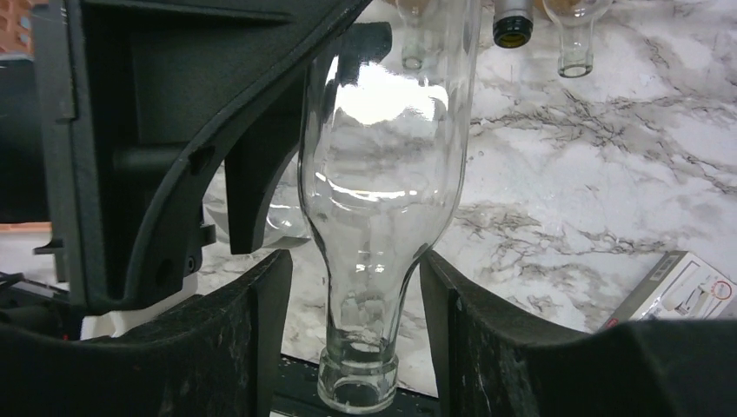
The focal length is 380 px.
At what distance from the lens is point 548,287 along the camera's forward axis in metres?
0.400

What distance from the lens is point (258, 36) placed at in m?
0.103

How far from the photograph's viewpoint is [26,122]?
0.114 m

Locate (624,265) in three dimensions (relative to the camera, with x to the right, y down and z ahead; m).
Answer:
(0.266, 0.057, 0.391)

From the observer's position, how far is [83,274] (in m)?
0.092

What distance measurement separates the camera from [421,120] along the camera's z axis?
123 millimetres

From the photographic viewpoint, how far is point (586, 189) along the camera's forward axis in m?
0.405

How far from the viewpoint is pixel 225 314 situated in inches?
3.32

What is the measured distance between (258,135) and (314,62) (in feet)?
0.192

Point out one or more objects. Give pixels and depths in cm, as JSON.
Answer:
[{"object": "white tag", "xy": [687, 287], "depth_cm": 34.9}]

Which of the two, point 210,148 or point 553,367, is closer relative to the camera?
point 553,367

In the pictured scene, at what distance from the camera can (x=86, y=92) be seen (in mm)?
89

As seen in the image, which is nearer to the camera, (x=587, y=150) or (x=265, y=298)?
(x=265, y=298)

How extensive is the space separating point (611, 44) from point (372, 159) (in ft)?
1.422

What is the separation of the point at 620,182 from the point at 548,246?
102 millimetres

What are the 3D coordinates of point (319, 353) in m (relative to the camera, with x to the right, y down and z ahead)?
(-0.058, 0.162, 0.429)

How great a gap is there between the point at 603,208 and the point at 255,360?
411 mm
